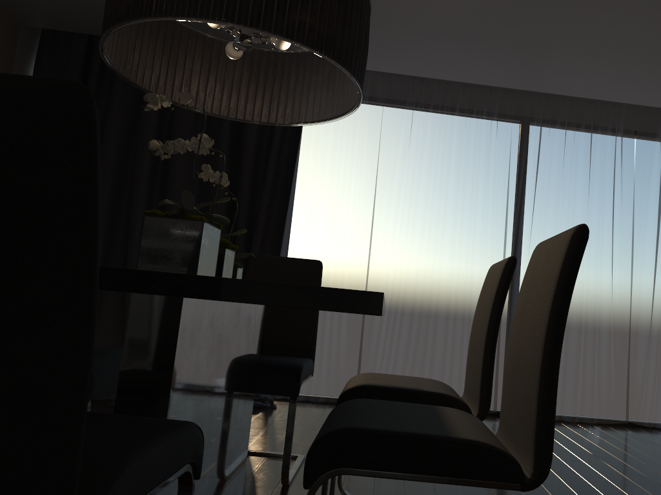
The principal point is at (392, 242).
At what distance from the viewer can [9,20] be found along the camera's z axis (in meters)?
3.88

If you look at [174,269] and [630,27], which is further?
[630,27]

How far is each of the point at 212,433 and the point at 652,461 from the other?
9.30 ft

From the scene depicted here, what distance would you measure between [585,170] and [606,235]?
571 mm

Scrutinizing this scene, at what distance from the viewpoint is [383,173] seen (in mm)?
4595

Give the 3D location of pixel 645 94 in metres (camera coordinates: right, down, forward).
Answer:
(1.86, -1.09, 4.18)

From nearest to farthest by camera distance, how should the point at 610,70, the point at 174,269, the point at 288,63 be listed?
the point at 174,269 < the point at 288,63 < the point at 610,70

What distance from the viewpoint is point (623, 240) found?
477 cm

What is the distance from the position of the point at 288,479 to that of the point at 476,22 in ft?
8.85

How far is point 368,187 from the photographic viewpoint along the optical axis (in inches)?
180

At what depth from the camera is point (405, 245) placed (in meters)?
4.53

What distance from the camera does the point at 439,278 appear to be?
459 cm

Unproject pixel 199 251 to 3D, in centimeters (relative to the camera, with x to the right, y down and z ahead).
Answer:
(-47, 2, 139)

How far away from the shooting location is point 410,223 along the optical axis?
4.59 meters

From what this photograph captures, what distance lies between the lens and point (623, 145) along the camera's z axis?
4870 mm

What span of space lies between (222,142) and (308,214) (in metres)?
0.85

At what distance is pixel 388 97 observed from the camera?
4.69 metres

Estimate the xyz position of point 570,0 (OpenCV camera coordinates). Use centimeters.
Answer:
(97, -131, 309)

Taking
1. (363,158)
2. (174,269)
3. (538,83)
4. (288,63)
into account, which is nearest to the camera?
(174,269)

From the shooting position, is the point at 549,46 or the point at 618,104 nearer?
the point at 549,46

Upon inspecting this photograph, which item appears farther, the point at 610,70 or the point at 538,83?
the point at 538,83

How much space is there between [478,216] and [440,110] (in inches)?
37.2

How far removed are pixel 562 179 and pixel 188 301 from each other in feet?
13.1
